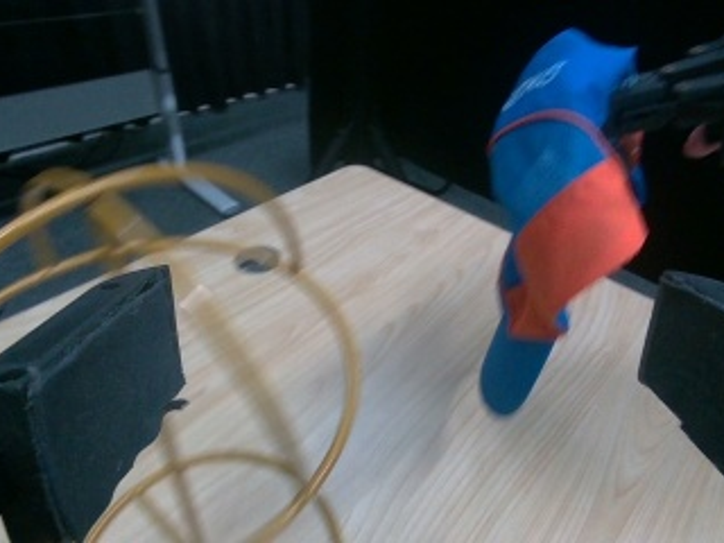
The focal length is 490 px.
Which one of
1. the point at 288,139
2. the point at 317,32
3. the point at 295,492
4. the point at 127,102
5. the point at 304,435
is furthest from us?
the point at 288,139

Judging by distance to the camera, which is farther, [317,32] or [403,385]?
[317,32]

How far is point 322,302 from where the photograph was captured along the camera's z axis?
0.484 m

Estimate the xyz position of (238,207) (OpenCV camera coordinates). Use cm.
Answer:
(-42.6, -22.3, 170.1)

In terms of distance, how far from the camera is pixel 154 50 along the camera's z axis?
1566 millimetres

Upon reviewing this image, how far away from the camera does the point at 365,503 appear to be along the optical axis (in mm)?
330

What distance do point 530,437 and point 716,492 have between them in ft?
0.433

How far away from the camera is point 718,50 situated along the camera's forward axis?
0.253 metres

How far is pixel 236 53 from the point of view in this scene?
226.1 cm

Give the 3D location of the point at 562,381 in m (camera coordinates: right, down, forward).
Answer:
(0.173, 0.095, 0.422)

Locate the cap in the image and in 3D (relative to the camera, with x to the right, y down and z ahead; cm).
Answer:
[564,204], at (10.0, -3.3, 24.3)

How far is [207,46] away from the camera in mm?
2148

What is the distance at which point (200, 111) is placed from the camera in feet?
7.544

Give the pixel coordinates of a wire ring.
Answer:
(225,243)

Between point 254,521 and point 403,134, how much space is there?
160.0 centimetres

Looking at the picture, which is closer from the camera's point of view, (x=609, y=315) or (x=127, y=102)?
(x=609, y=315)

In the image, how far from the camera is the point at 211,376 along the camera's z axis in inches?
15.98

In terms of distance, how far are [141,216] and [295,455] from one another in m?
1.512

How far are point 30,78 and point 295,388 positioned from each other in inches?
69.22
